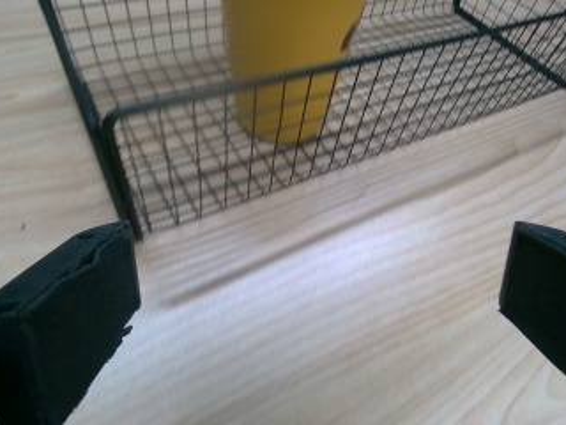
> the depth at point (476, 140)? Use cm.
26.8 centimeters
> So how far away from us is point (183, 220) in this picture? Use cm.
19.9 centimeters
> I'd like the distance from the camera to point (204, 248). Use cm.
19.1 centimeters
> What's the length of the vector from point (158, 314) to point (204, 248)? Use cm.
3.8 centimeters
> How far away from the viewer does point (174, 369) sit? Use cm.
15.7 centimeters
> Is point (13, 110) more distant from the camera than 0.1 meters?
yes
